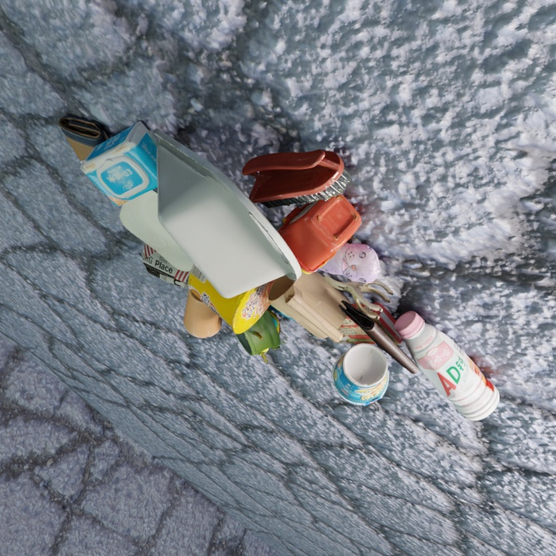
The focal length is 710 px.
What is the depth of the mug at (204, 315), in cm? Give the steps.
Opposite edges: (187, 295), (220, 329)
Real size ≈ 9.2 cm
Size in pixels = √((220 - 187)² + (329 - 295)²) = 47 px
Distance from the camera = focal length · real size / size in pixels = 710 · 9.2 / 47 = 139.0 cm
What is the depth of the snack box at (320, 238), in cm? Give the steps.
Opposite edges: (292, 251), (348, 201)
Real size ≈ 9.9 cm
Size in pixels = √((348 - 292)² + (251 - 201)²) = 75 px
Distance from the camera = focal length · real size / size in pixels = 710 · 9.9 / 75 = 93.7 cm
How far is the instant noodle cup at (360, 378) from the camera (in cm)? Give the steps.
Opposite edges: (360, 343), (360, 405)
Real size ≈ 10.2 cm
Size in pixels = 405 - 343 = 62 px
Distance from the camera = focal length · real size / size in pixels = 710 · 10.2 / 62 = 116.8 cm
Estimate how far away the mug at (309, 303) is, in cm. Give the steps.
Opposite edges: (280, 295), (343, 339)
Real size ≈ 11.7 cm
Size in pixels = √((343 - 280)² + (339 - 295)²) = 77 px
Distance from the camera = focal length · real size / size in pixels = 710 · 11.7 / 77 = 107.9 cm
